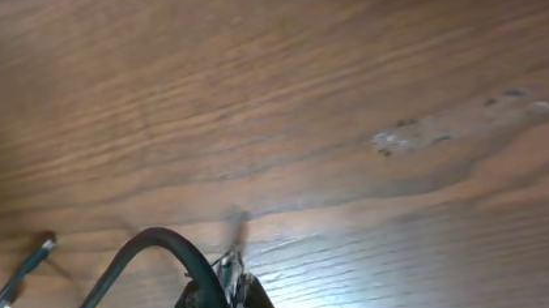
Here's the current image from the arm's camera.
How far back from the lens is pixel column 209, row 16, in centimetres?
24.7

